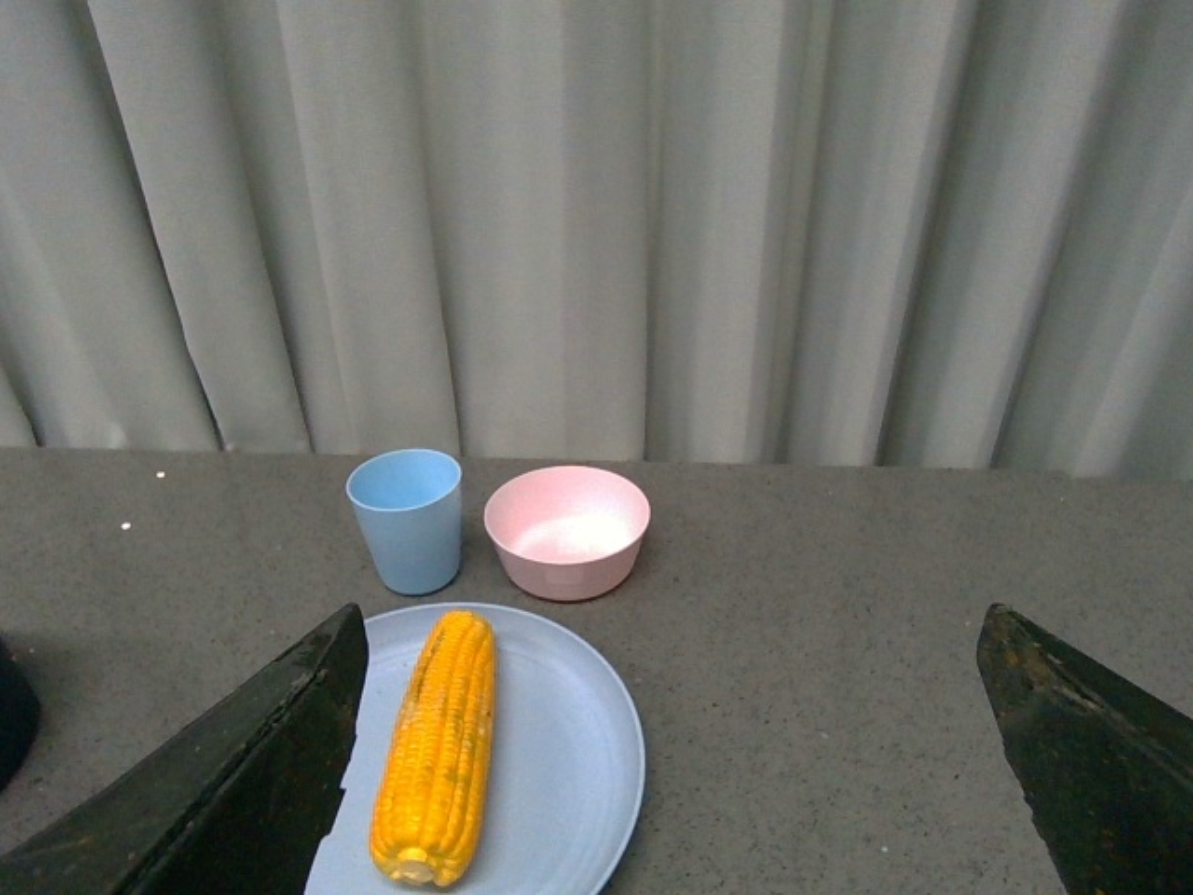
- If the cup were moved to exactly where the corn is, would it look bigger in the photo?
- yes
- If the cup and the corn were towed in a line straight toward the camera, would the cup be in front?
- no
